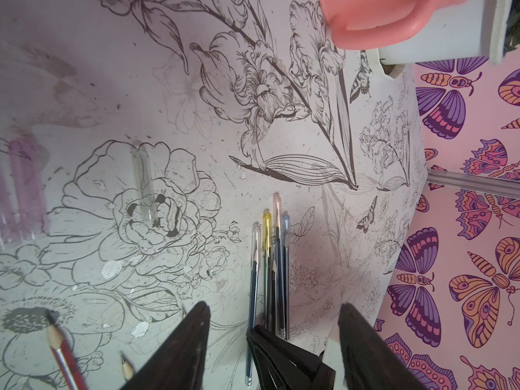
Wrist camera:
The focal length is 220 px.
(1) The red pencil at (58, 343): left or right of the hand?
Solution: Left.
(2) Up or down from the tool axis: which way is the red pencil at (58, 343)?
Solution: Down.
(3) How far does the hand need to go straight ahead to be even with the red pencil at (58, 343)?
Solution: 18 millimeters.
